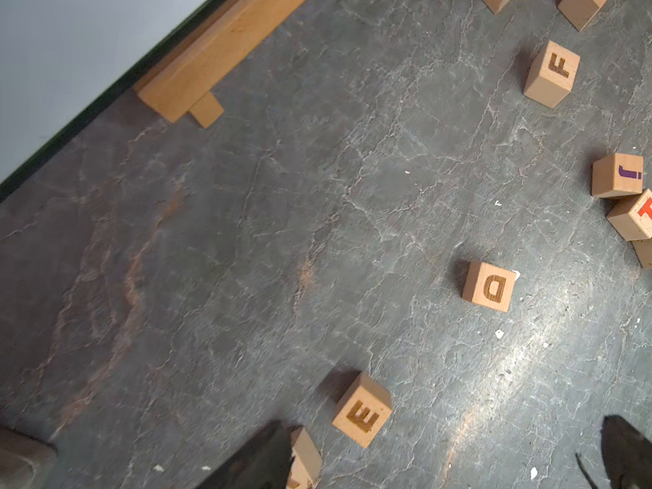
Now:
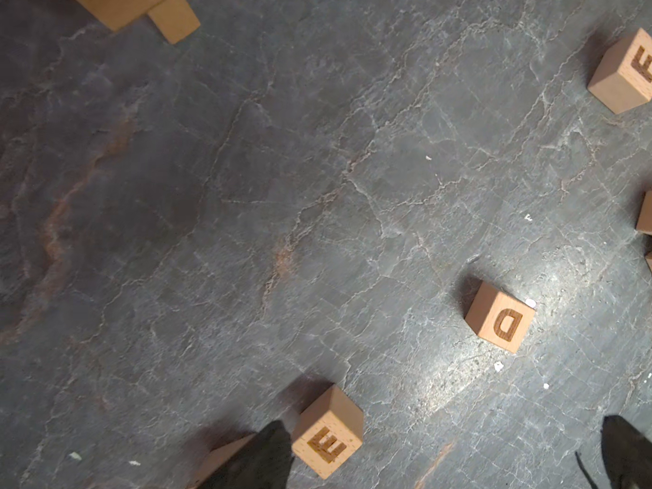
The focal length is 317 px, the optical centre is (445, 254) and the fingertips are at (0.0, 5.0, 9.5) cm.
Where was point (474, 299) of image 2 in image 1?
[466, 278]
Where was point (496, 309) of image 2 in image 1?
[482, 277]
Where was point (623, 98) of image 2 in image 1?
[551, 94]
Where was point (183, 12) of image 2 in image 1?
[212, 105]
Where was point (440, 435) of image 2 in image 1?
[460, 404]
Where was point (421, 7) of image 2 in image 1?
[382, 63]
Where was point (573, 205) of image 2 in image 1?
[533, 186]
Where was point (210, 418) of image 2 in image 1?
[263, 418]
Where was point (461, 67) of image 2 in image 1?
[420, 99]
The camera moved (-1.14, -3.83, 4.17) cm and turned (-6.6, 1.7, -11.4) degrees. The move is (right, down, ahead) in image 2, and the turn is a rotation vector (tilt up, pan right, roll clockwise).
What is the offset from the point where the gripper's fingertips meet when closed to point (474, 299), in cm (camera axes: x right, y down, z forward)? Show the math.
Match in image 1: (466, 278)
Lens distortion: small
Corrected for the turn = (466, 278) rotated by (6.6, -1.7, 11.4) degrees = (455, 244)
Parallax in y = 244 − 299 = -55 px
Pixels from centre = 244 − 254 = -10 px
Depth = (focal length × move down − pixels from centre × move ahead) / parallax = (317 × (-3.83) − (-10) × 4.17) / (-55) = (-1214.11 − (-41.7)) / (-55) = -1172.41 / (-55) = 21.3 cm
Right of the camera = (x − centre x) × depth / focal length = (474 − 445) × 21.3 / 317 = 1.9 cm
Down from the camera = (y − centre y) × depth / focal length = (299 − 254) × 21.3 / 317 = 3.0 cm
From the fingertips = (right, down, depth) − fingertips = (1.9, 3.0, 21.3) − (0.0, 5.0, 9.5) = (1.9, -2.0, 11.8) cm
Between the fingers? no
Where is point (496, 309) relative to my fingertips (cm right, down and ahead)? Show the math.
Match in image 1: (482, 277)
Lens distortion: small
Corrected for the turn = (482, 277) rotated by (6.6, -1.7, 11.4) degrees = (471, 247)
Parallax in y = 247 − 309 = -62 px
Pixels from centre = 247 − 254 = -7 px
Depth = (focal length × move down − pixels from centre × move ahead) / parallax = (317 × (-3.83) − (-7) × 4.17) / (-62) = (-1214.11 − (-29.19)) / (-62) = -1184.92 / (-62) = 19.1 cm
Right of the camera ≈ 3.0 cm
Down from the camera ≈ 3.1 cm
From the fingertips = (right, down, depth) − fingertips = (3.0, 3.1, 19.1) − (0.0, 5.0, 9.5) = (3.0, -1.9, 9.6) cm
Between the fingers? no
